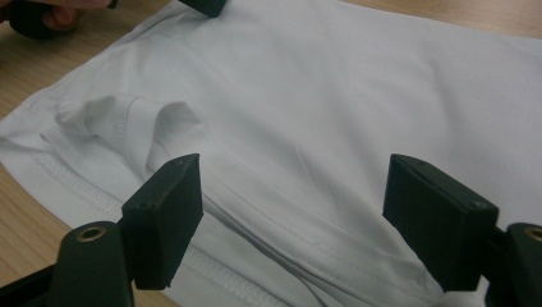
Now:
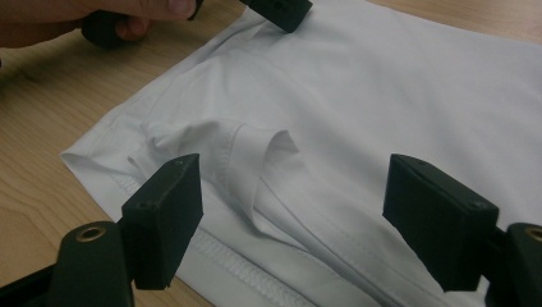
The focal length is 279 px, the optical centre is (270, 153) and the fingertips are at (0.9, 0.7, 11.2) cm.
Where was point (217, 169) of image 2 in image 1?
[118, 139]
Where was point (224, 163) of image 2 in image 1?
[122, 132]
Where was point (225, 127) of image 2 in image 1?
[121, 100]
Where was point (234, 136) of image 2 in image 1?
[129, 107]
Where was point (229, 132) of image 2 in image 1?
[124, 104]
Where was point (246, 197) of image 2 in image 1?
[141, 161]
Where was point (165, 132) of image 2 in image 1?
[70, 108]
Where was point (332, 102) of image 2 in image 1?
[240, 79]
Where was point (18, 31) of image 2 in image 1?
out of view
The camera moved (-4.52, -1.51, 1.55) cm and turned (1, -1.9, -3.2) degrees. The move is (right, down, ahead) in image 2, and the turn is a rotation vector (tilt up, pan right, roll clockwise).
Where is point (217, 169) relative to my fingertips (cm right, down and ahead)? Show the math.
Match in image 1: (118, 139)
Lens distortion: small
Corrected for the turn = (118, 139) rotated by (-1, 1.9, 3.2) degrees = (131, 136)
Shift in x = 131 - 217 = -86 px
Pixels from centre = 131 - 270 = -139 px
Depth = (focal length · move right - pixels from centre · move ahead) / shift = (279 · (-4.52) - (-139) · 1.55) / (-86) = (-1261.08 - (-215.45)) / (-86) = -1045.63 / (-86) = 12.2 cm
Right of the camera = (x - centre x) · depth / focal length = (217 - 270) · 12.2 / 279 = -2.3 cm
Down from the camera = (y - centre y) · depth / focal length = (169 - 153) · 12.2 / 279 = 0.7 cm
From the fingertips = (right, down, depth) - fingertips = (-2.3, 0.7, 12.2) - (0.9, 0.7, 11.2) = (-3.2, 0.0, 1.0) cm
If I closed now, would that point be between the fingertips? maybe
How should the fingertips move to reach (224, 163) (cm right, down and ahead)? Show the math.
Match in image 1: (122, 132)
Lens distortion: small
Corrected for the turn = (122, 132) rotated by (-1, 1.9, 3.2) degrees = (135, 129)
Shift in x = 135 - 224 = -89 px
Pixels from centre = 135 - 270 = -135 px
Depth = (focal length · move right - pixels from centre · move ahead) / shift = (279 · (-4.52) - (-135) · 1.55) / (-89) = (-1261.08 - (-209.25)) / (-89) = -1051.83 / (-89) = 11.8 cm
Right of the camera = (x - centre x) · depth / focal length = (224 - 270) · 11.8 / 279 = -1.9 cm
Down from the camera = (y - centre y) · depth / focal length = (163 - 153) · 11.8 / 279 = 0.4 cm
From the fingertips = (right, down, depth) - fingertips = (-1.9, 0.4, 11.8) - (0.9, 0.7, 11.2) = (-2.8, -0.3, 0.6) cm
If I closed now, would that point be between the fingertips? maybe
